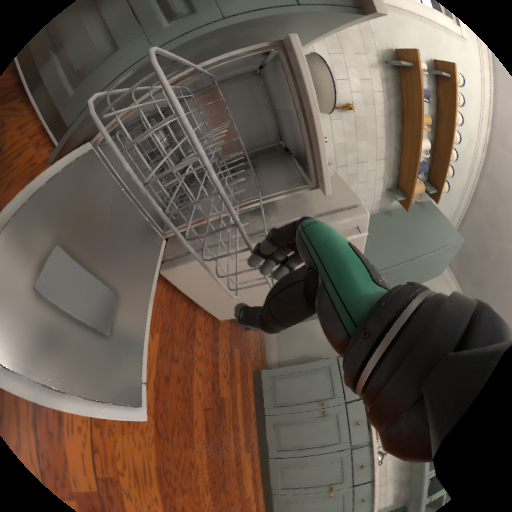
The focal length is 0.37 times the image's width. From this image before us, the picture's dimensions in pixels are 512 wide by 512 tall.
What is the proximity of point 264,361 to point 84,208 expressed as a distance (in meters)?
2.035

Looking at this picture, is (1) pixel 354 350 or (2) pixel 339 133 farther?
(2) pixel 339 133

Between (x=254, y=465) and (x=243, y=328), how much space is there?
1.216 m

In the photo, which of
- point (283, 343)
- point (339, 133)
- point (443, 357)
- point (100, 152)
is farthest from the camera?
point (283, 343)

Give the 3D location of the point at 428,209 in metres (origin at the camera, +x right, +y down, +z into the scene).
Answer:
(1.452, -0.391, 1.078)

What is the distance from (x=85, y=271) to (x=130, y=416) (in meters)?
0.316

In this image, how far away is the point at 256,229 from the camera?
641 mm

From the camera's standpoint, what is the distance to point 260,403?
1217mm

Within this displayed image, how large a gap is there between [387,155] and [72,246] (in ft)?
4.956

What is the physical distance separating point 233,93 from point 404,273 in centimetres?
147.1

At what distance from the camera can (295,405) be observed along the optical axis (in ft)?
3.550

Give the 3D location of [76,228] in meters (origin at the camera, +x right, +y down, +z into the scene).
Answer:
(-0.374, -0.057, 0.263)

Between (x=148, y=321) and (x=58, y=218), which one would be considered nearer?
(x=58, y=218)

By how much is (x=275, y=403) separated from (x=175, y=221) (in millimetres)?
1432

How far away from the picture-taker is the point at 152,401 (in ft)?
1.469

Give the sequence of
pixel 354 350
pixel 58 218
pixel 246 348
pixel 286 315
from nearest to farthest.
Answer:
pixel 354 350 → pixel 286 315 → pixel 58 218 → pixel 246 348

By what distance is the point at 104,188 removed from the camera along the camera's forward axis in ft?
1.186

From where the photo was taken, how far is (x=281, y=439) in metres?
0.923

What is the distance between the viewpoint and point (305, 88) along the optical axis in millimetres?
288

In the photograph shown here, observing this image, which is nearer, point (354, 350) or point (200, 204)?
point (354, 350)

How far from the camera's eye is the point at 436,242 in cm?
90.6

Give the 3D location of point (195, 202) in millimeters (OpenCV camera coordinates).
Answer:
(-63, -56, 185)

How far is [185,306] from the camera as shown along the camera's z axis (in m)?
0.859
